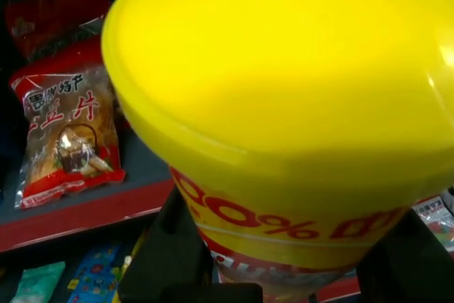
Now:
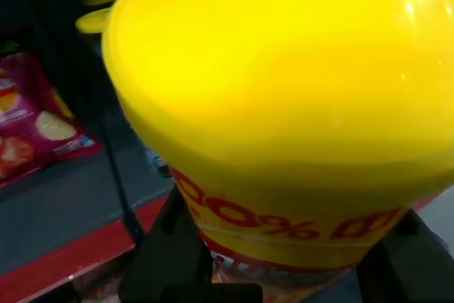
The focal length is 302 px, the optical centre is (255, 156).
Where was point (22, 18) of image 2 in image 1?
out of view
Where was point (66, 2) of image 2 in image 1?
out of view
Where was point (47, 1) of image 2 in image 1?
out of view
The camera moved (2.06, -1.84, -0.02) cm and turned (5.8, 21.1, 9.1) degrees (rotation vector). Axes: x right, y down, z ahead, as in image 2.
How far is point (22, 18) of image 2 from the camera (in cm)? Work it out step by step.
Same point in image 1: out of view, so can't triangulate
Estimated depth ≈ 48.1 cm
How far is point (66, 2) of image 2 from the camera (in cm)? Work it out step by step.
Same point in image 1: out of view, so can't triangulate
Estimated depth ≈ 49.8 cm
